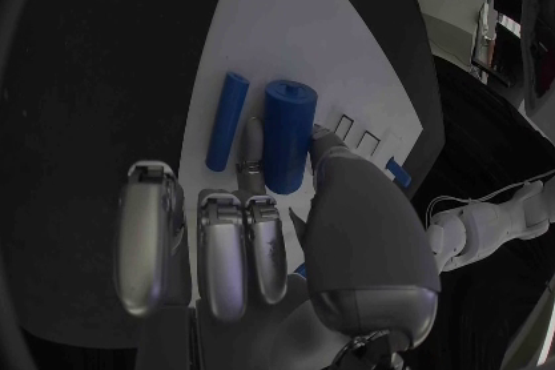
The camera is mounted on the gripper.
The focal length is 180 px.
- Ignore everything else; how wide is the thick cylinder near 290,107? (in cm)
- approx. 3.1 centimeters
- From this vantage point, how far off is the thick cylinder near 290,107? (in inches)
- approx. 4.1 inches
